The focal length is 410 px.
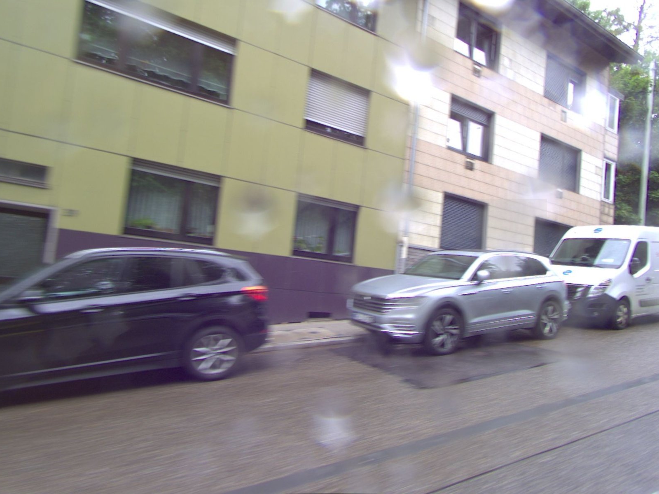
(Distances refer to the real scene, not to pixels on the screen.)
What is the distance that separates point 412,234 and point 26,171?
8.20m

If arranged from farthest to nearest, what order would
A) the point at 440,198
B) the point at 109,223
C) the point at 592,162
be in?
the point at 592,162
the point at 440,198
the point at 109,223

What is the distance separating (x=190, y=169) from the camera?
7940 millimetres

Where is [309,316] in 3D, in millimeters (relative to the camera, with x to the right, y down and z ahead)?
(-442, 1539, 9302)

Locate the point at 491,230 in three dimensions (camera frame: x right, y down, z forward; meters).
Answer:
(4.86, -0.48, 12.11)

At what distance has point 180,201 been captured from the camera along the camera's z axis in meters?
7.99

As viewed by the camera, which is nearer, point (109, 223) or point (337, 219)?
point (109, 223)

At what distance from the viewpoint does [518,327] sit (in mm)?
8959

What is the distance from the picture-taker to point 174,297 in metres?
4.88

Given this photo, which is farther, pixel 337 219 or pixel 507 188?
pixel 507 188

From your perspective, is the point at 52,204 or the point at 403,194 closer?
the point at 52,204

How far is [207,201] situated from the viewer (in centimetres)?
857

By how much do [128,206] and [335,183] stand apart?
14.3ft

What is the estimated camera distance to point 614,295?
9.07m

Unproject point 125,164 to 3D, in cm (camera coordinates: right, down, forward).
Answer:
(-371, -145, 744)

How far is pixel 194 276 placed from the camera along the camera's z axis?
5.16 m

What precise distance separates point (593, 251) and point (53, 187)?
41.2ft

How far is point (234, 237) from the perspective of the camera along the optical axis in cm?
832

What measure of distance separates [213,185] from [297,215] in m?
2.10

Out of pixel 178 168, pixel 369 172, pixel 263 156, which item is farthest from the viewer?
pixel 369 172

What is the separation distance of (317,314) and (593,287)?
6.32 meters

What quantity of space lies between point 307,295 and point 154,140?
4.31 meters

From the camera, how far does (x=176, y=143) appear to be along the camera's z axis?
779 centimetres
